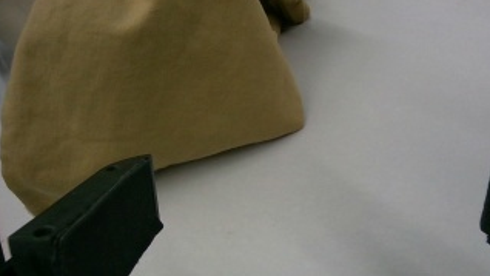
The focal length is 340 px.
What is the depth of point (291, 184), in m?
0.190
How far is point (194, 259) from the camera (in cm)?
17.6
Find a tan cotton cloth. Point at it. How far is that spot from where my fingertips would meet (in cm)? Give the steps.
Where the fingertips would meet: pixel (314, 161), depth ≈ 11.2 cm
Tan cotton cloth: pixel (150, 71), depth ≈ 18.0 cm
Ahead = object depth - fingertip depth = 18.0 - 11.2 = 6.8 cm
Right of the fingertips ≈ -8.3 cm
Down from the fingertips ≈ -4.4 cm
Distance = sqrt(ahead^2 + right^2 + down^2) = sqrt(6.8^2 + (-8.3)^2 + (-4.4)^2) = 11.6 cm
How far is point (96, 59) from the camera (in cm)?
17.6
